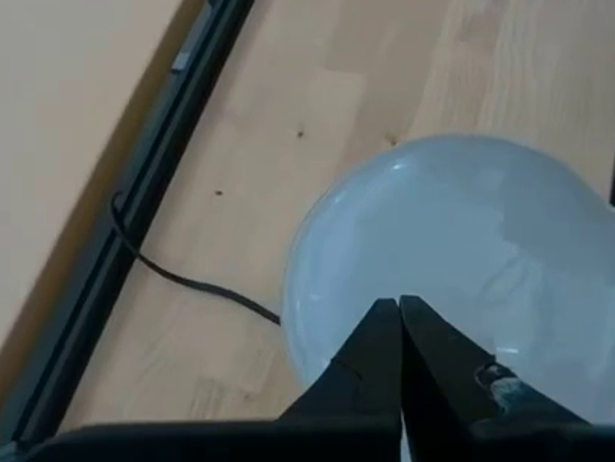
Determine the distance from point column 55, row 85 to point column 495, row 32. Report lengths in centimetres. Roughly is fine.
40 cm

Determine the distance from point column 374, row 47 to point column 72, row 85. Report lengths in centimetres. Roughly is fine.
28 cm

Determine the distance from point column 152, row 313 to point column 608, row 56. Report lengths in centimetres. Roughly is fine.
37 cm

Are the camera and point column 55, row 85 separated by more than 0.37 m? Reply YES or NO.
YES

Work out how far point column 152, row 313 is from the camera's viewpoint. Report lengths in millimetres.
357 mm

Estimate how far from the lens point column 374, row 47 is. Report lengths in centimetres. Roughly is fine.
40 cm

